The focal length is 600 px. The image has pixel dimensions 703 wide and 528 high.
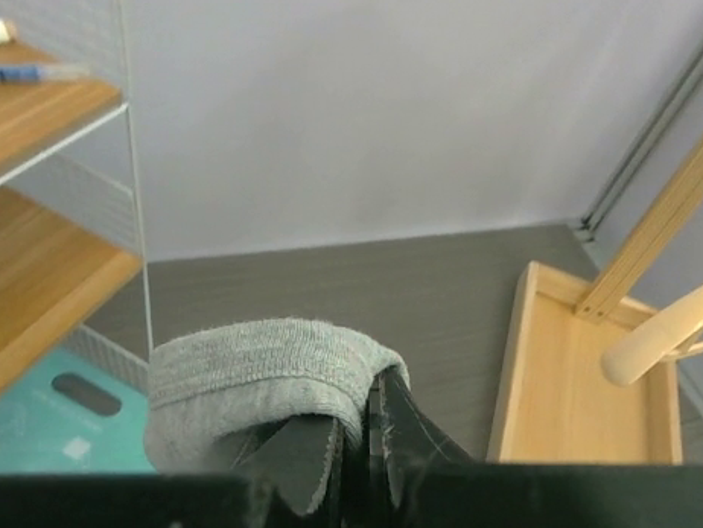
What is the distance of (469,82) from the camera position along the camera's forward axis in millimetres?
806

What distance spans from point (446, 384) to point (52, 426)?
1.571ft

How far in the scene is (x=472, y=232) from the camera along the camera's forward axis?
1.04m

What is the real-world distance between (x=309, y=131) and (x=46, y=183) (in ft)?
1.03

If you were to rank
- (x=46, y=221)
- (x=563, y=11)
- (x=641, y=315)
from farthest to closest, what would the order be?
(x=641, y=315)
(x=563, y=11)
(x=46, y=221)

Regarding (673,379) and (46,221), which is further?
(673,379)

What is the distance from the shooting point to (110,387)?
68.9 centimetres

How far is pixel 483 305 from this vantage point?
3.022ft

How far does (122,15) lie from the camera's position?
0.37 m

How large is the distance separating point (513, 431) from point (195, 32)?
22.66 inches

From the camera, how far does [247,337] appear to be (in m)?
0.12

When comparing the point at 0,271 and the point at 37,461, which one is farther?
the point at 37,461

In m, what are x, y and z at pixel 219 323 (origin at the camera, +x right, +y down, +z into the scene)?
(-0.175, 0.080, 0.805)

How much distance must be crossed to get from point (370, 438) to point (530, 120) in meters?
0.87

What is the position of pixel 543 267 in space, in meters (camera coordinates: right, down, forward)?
(0.301, 0.005, 0.923)

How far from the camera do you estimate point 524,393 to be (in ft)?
2.66

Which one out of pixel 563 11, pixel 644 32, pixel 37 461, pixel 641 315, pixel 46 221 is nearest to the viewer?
pixel 46 221

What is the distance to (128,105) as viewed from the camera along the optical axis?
414 mm

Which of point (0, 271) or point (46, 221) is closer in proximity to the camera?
point (0, 271)

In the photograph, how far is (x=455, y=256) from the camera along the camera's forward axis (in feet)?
3.23

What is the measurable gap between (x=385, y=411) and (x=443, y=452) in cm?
2.2

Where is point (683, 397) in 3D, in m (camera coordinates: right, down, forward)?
(0.505, 0.203, 0.870)

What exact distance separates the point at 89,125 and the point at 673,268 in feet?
3.10
